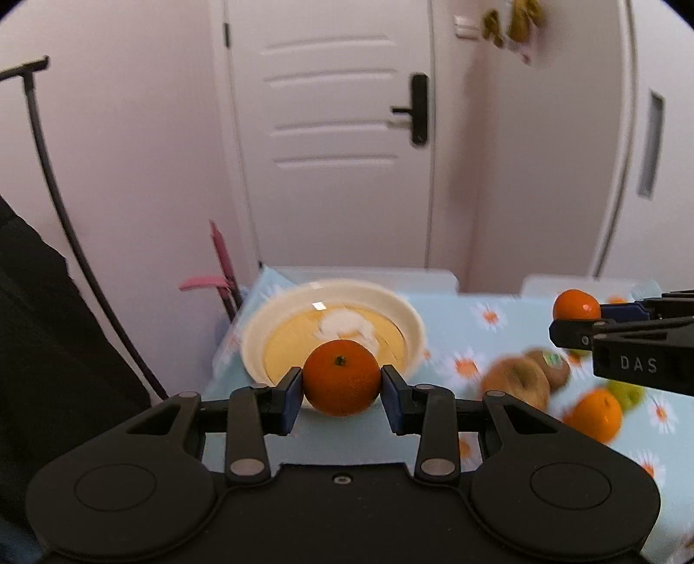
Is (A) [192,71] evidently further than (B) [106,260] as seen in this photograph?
Yes

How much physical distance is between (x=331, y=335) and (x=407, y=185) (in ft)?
3.23

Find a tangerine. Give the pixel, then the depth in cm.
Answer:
[341,376], 13.3 cm

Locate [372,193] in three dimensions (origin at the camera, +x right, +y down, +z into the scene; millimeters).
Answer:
(116, -424, 1238)

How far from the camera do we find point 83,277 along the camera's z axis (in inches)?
21.18

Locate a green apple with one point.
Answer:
[627,392]

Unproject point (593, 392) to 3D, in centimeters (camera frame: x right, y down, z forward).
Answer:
(24.4, 9.0, 23.8)

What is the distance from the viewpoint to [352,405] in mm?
134

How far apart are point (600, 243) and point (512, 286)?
1.498ft

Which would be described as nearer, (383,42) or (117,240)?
(117,240)

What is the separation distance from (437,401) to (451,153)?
122.6 centimetres

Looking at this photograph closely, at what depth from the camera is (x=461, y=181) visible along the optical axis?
1.16 metres

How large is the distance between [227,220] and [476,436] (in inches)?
48.94

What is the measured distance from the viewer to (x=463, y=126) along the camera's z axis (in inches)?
40.43

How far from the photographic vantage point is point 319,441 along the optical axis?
0.919ft

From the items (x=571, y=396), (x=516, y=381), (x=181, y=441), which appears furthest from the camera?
(x=571, y=396)

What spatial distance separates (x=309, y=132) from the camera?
111.4 cm

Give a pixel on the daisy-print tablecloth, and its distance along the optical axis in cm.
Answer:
(468, 330), 39.0 cm

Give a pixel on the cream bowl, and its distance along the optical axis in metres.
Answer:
[404, 317], 0.382 metres

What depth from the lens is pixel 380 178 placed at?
3.925 ft

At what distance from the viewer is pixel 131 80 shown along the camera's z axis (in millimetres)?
563
